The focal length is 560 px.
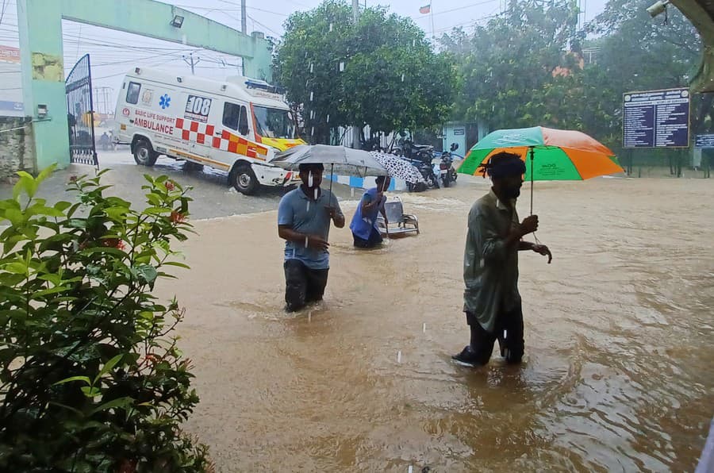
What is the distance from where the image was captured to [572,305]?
239 inches

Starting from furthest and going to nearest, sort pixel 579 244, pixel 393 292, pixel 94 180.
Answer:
pixel 579 244
pixel 393 292
pixel 94 180

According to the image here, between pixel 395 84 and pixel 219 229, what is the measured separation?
908 centimetres

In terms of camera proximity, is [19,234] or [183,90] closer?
[19,234]

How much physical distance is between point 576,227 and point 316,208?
7966 mm

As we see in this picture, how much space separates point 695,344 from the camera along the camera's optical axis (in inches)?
188

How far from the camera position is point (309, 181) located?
5156mm

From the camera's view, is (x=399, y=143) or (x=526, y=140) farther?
(x=399, y=143)

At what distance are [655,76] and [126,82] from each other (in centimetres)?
2170

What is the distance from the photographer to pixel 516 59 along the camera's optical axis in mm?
26828

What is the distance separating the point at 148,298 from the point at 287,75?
1768 cm

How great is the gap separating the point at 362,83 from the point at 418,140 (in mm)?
13008

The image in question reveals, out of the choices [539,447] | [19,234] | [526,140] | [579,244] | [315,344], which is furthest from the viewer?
[579,244]

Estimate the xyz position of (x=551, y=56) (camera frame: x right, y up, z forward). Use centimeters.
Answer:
(935, 863, 2677)

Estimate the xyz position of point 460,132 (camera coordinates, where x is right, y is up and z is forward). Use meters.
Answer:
(5.71, 5.76, 30.77)

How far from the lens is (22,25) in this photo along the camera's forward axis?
13094mm

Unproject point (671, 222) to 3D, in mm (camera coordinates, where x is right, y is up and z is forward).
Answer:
(6688, 295, 11852)

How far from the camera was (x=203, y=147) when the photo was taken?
14.5 metres

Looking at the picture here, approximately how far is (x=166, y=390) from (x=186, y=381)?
0.29ft

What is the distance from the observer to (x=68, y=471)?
1.75 m

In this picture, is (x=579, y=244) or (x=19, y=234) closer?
(x=19, y=234)

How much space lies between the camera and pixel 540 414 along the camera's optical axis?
3.55 metres

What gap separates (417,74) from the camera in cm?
1800
